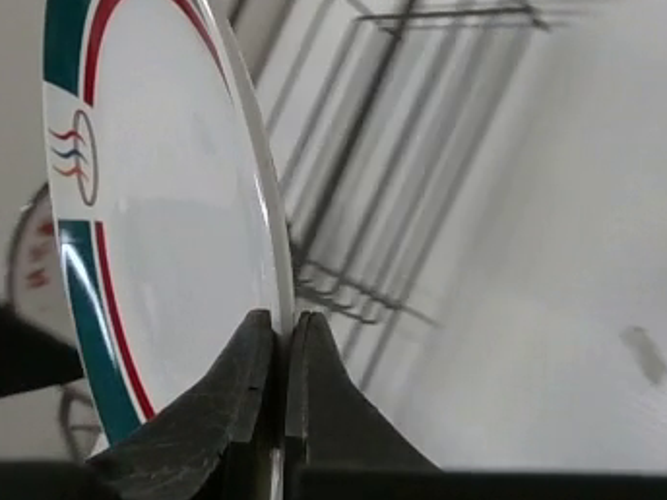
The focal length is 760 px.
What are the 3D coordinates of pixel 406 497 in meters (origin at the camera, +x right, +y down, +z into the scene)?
(0.003, 0.011, 0.033)

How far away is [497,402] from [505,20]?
248 mm

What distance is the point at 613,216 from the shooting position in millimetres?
369

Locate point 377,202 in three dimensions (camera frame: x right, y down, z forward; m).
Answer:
(0.030, -0.033, 0.533)

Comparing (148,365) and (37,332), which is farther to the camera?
(37,332)

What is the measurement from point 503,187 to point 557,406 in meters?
0.136

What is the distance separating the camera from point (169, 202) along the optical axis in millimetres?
216

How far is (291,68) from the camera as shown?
28.70 inches

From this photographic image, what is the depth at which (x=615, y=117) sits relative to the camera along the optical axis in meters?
0.389

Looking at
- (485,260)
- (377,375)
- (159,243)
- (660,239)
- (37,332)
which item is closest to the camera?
(159,243)

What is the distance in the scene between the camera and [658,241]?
0.344 metres

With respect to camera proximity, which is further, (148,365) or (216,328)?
(148,365)

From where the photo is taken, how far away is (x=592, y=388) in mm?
347

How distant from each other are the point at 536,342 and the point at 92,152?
239 mm

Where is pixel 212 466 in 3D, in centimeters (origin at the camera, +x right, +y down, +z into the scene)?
(-1.2, 2.1, 7.3)

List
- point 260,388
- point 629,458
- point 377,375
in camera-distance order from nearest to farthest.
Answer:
1. point 260,388
2. point 629,458
3. point 377,375

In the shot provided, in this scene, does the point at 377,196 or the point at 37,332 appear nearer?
the point at 37,332

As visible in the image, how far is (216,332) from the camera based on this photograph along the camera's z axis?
20.2 centimetres

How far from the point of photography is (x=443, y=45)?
0.533 metres

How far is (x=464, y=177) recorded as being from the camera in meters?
0.469

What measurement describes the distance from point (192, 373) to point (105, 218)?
0.064m

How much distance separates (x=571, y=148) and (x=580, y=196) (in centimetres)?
3.1

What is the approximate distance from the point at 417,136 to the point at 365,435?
449mm
